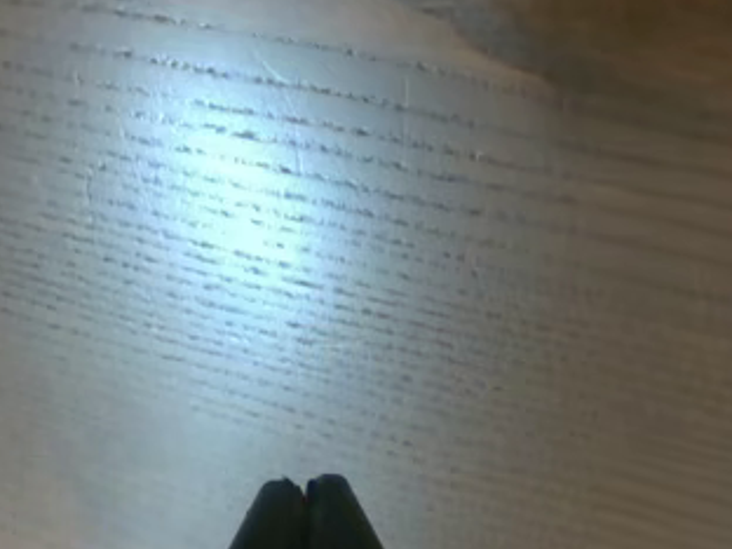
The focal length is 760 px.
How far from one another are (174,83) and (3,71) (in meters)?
0.036

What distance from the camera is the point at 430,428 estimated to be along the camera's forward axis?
0.574 ft

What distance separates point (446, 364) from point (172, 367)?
6.5 centimetres

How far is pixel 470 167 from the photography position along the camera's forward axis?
0.138m

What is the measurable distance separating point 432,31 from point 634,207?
4.7 centimetres

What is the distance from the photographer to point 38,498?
0.715ft

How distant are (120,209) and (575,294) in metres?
0.093

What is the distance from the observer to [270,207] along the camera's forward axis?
149 millimetres

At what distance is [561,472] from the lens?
6.93 inches

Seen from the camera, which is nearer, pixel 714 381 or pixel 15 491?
pixel 714 381

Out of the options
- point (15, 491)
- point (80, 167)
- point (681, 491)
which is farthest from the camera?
point (15, 491)

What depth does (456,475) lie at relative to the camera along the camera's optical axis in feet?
0.596

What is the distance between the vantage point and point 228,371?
176 millimetres

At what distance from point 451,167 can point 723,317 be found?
0.190 feet

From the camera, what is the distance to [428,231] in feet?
0.481

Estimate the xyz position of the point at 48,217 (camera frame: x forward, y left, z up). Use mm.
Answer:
(160, 69, 13)

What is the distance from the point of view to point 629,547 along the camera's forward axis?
18.6 cm

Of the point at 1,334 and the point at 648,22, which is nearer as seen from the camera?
the point at 648,22

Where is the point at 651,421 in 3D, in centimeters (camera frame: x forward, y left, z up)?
(16.3, -5.8, -3.0)

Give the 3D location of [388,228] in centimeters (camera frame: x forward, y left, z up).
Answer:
(14.8, -0.4, 0.9)

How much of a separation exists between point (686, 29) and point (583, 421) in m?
0.083

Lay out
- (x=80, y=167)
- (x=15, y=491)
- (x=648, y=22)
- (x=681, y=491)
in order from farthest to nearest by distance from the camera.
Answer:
1. (x=15, y=491)
2. (x=681, y=491)
3. (x=80, y=167)
4. (x=648, y=22)
